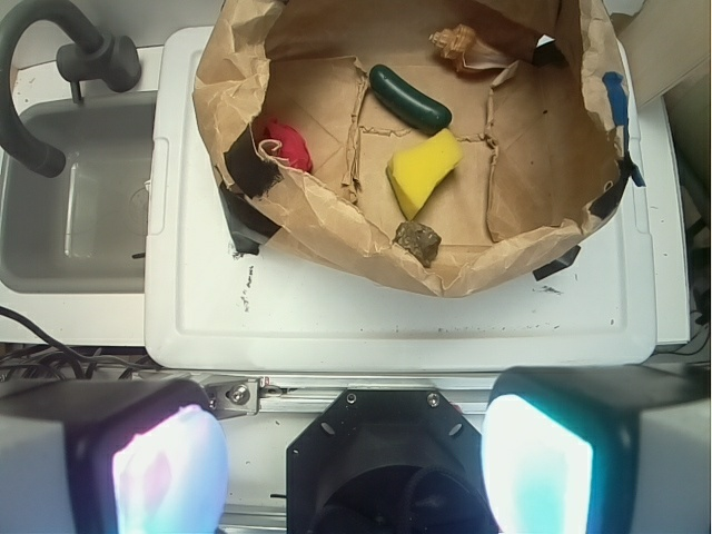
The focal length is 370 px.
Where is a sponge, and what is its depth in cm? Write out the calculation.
Position in the image: (416, 169)
Edge pixels: (400, 151), (439, 183)
Apparent size = √((439 − 400)² + (183 − 151)²) = 50 px
Real size ≈ 3.6 cm
Depth = focal length × real size / apparent size = 370 × 3.6 / 50 = 26.6 cm
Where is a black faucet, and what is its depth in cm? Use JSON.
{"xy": [97, 56], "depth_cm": 28.4}
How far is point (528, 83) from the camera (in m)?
0.288
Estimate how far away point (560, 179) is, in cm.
28.1
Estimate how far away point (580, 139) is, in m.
0.269
